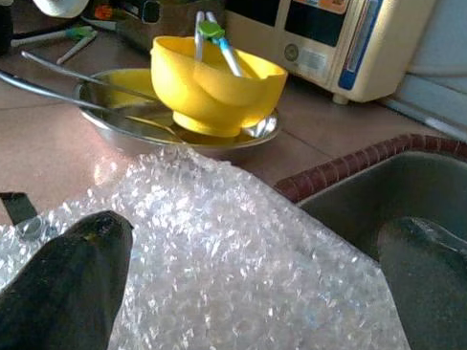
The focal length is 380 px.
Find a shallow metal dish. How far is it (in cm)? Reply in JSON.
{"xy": [131, 143], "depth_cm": 26.4}
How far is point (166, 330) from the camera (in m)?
0.139
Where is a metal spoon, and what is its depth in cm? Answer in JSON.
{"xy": [140, 126], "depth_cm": 30.7}
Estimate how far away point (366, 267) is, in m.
0.172
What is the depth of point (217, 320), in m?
0.145
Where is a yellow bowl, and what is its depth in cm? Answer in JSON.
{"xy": [214, 102], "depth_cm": 26.7}
